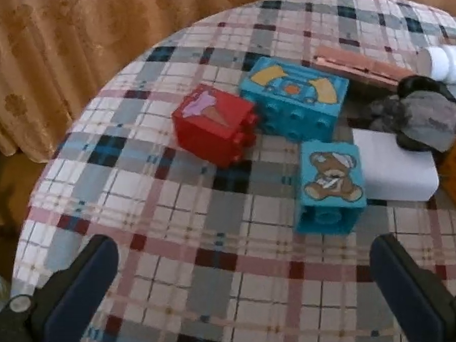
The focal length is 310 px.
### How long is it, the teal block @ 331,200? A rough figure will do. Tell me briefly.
At its longest, the teal block @ 331,200 measures roughly 5 centimeters.

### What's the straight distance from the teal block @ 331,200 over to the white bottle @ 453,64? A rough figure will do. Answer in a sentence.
The straight-line distance between the teal block @ 331,200 and the white bottle @ 453,64 is 18 centimeters.

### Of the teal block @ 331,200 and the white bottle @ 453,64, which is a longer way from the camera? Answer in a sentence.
Of the teal block @ 331,200 and the white bottle @ 453,64, the camera is farther from the white bottle.

